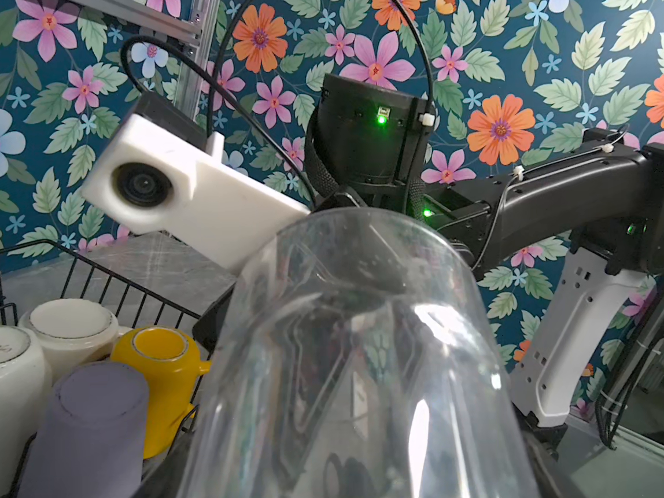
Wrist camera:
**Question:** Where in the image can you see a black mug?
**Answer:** Not found

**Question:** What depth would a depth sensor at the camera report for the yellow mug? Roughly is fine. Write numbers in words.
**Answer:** Thirty-eight centimetres

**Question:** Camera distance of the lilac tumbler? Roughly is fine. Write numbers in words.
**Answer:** Twenty-eight centimetres

